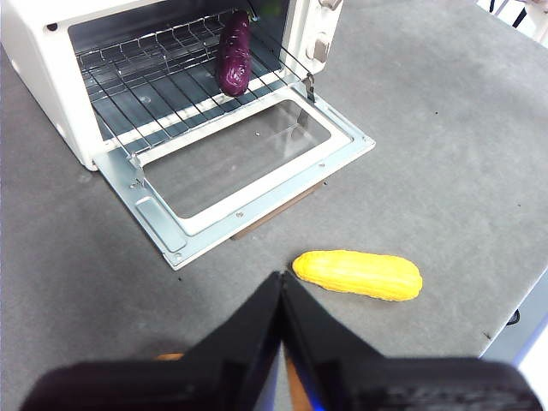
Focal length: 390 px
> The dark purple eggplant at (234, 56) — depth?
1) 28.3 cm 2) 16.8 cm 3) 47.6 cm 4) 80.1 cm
3
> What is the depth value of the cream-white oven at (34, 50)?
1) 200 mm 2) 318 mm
2
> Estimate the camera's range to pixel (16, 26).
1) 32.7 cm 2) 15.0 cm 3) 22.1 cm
1
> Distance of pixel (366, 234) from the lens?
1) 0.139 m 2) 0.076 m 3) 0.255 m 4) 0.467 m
4
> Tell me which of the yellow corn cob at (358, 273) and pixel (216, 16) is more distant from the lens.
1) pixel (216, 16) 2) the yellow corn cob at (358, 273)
1
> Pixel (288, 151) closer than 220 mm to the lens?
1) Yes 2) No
2
